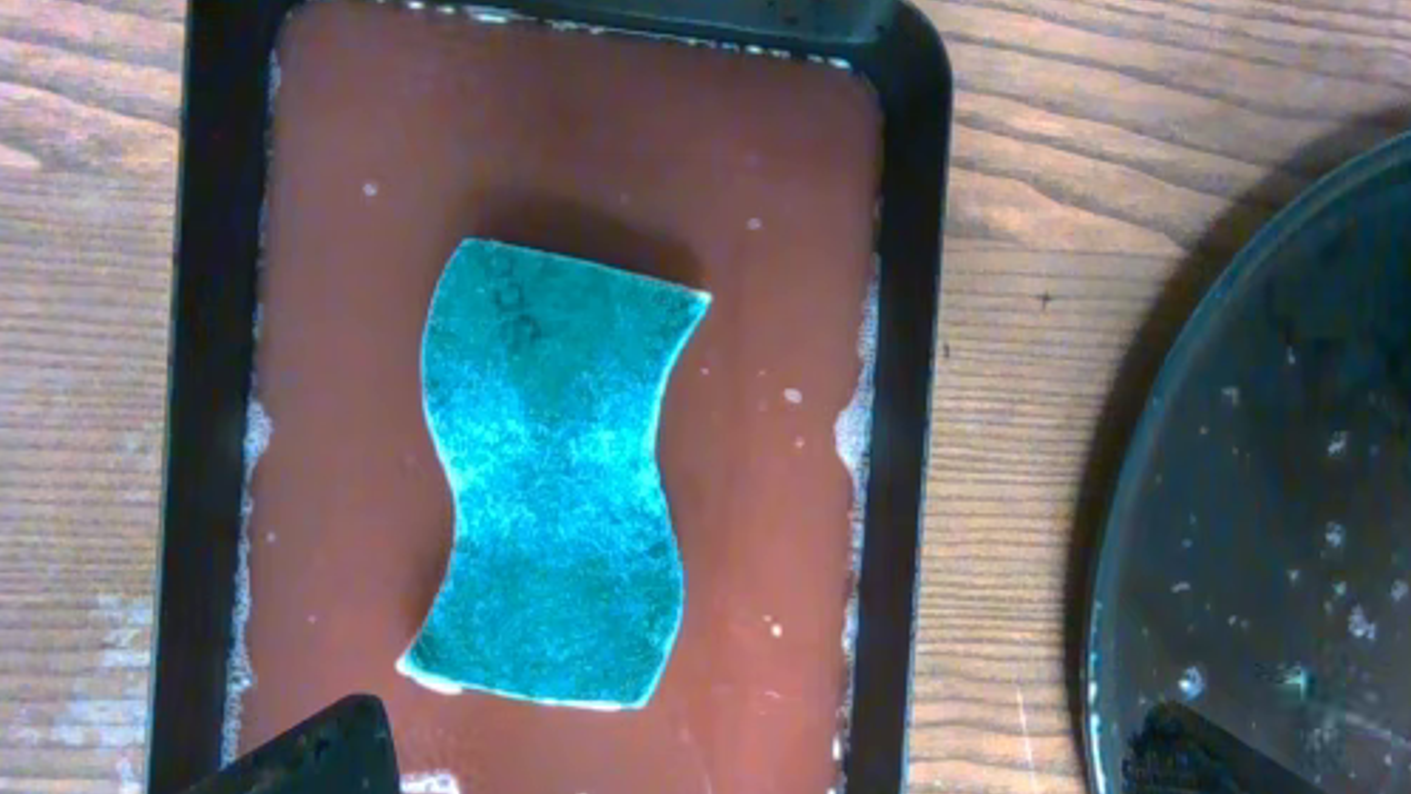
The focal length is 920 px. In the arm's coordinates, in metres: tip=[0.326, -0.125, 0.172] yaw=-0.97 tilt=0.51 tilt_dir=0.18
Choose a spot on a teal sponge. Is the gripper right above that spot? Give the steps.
Teal sponge: pixel (553, 472)
Spot straight below the gripper: (625, 552)
Error right in the picture: about -0.018 m
Error up in the picture: about 0.021 m
Picture right, in the arm's axes = (cos(yaw), sin(yaw)) = (cos(-0.97), sin(-0.97)) = (0.565, -0.825)
Picture up, in the arm's axes = (-sin(yaw), cos(yaw)) = (0.825, 0.565)
Move = error right * picture right + error up * picture up = -0.018 * (0.565, -0.825) + 0.021 * (0.825, 0.565) = (0.007, 0.027) m
Target = tip + move = (0.326, -0.125) + (0.007, 0.027) = (0.333, -0.098) m
Distance to move = sqrt(0.007^2 + 0.027^2) = 0.028 m
Lined up (within 0.02 m)? 0.028 >= 0.02, so no
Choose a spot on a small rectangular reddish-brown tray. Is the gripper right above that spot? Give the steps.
Small rectangular reddish-brown tray: pixel (332, 168)
Spot straight below the gripper: (625, 552)
Error right in the picture: about -0.079 m
Error up in the picture: about 0.102 m
Picture right, in the arm's axes = (cos(yaw), sin(yaw)) = (cos(-0.97), sin(-0.97)) = (0.565, -0.825)
Picture up, in the arm's axes = (-sin(yaw), cos(yaw)) = (0.825, 0.565)
Move = error right * picture right + error up * picture up = -0.079 * (0.565, -0.825) + 0.102 * (0.825, 0.565) = (0.040, 0.123) m
Target = tip + move = (0.326, -0.125) + (0.040, 0.123) = (0.366, -0.002) m
Distance to move = sqrt(0.040^2 + 0.123^2) = 0.129 m
Lined up (within 0.02 m)? 0.129 >= 0.02, so no
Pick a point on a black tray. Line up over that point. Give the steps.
Black tray: pixel (1267, 480)
Spot straight below the gripper: (625, 552)
Error right in the picture: about 0.216 m
Error up in the picture: about 0.018 m
Picture right, in the arm's axes = (cos(yaw), sin(yaw)) = (cos(-0.97), sin(-0.97)) = (0.565, -0.825)
Picture up, in the arm's axes = (-sin(yaw), cos(yaw)) = (0.825, 0.565)
Move = error right * picture right + error up * picture up = 0.216 * (0.565, -0.825) + 0.018 * (0.825, 0.565) = (0.137, -0.168) m
Target = tip + move = (0.326, -0.125) + (0.137, -0.168) = (0.463, -0.293) m
Distance to move = sqrt(0.137^2 + (-0.168)^2) = 0.217 m
Lined up to begin with (within 0.02 m)? 0.217 >= 0.02, so no
